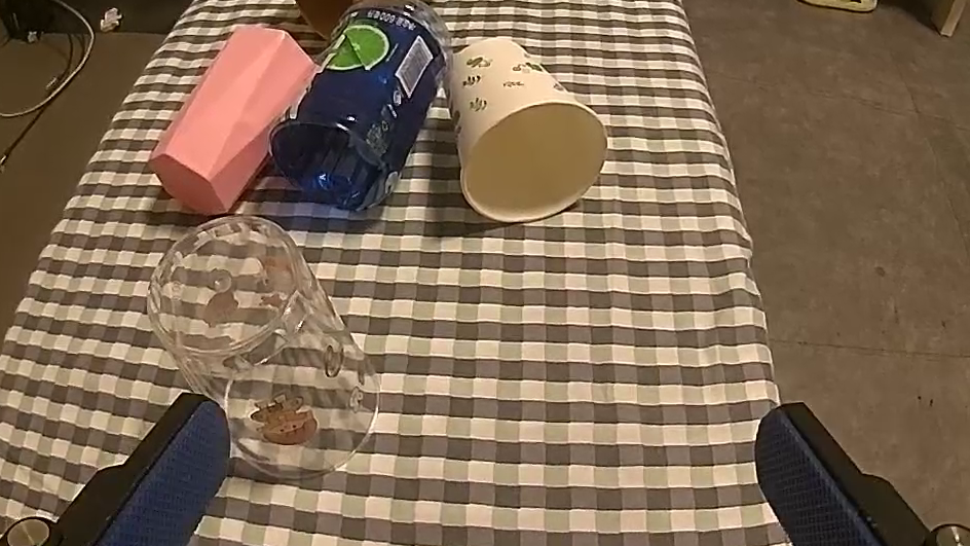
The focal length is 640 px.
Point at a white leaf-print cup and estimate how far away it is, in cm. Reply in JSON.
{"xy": [520, 137], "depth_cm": 28.2}
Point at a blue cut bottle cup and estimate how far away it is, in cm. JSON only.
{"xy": [362, 104], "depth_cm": 28.9}
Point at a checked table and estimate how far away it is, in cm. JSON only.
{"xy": [548, 455], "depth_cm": 24.5}
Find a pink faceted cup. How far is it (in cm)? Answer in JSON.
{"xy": [233, 120], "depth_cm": 30.4}
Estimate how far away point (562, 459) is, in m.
0.243
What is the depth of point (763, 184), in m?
1.025
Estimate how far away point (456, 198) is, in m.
0.330
